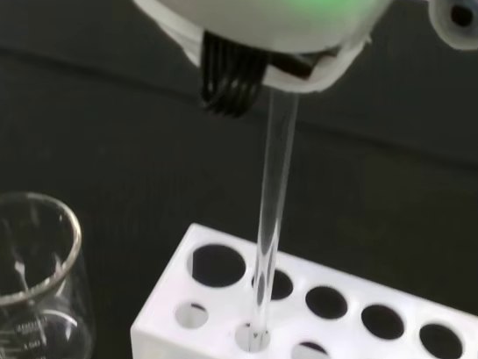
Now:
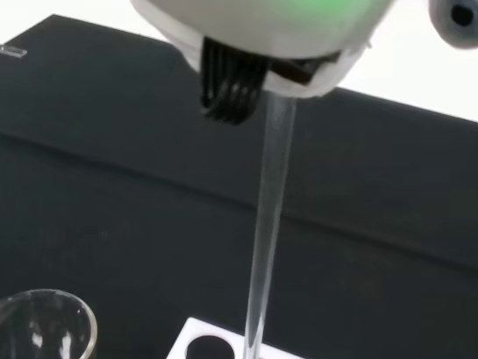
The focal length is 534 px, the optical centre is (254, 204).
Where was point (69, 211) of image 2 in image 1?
[59, 121]
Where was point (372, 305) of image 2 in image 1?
[402, 218]
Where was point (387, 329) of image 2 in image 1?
[420, 243]
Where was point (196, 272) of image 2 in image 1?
[202, 185]
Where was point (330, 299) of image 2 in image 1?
[354, 212]
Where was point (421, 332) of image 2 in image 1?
[459, 246]
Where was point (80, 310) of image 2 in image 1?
[61, 215]
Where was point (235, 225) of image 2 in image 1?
[246, 135]
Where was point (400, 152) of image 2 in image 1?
[431, 54]
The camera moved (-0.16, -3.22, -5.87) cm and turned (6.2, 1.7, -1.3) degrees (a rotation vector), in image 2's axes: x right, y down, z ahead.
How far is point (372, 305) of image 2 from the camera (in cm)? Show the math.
In image 1: (402, 218)
Lens distortion: small
Corrected for the turn = (402, 218) rotated by (-6.2, -1.7, 1.3) degrees = (385, 279)
Shift in y = 279 - 305 = -26 px
Pixels from centre = 279 - 204 = 75 px
Depth = (focal length * move down - pixels from centre * move ahead) / shift = (534 * (-3.22) - 75 * (-5.87)) / (-26) = (-1719.48 - (-440.25)) / (-26) = -1279.23 / (-26) = 49.2 cm
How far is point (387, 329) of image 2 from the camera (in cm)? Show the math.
In image 1: (420, 243)
Lens distortion: small
Corrected for the turn = (420, 243) rotated by (-6.2, -1.7, 1.3) degrees = (403, 305)
Shift in y = 305 - 329 = -24 px
Pixels from centre = 305 - 204 = 101 px
Depth = (focal length * move down - pixels from centre * move ahead) / shift = (534 * (-3.22) - 101 * (-5.87)) / (-24) = (-1719.48 - (-592.87)) / (-24) = -1126.61 / (-24) = 46.9 cm
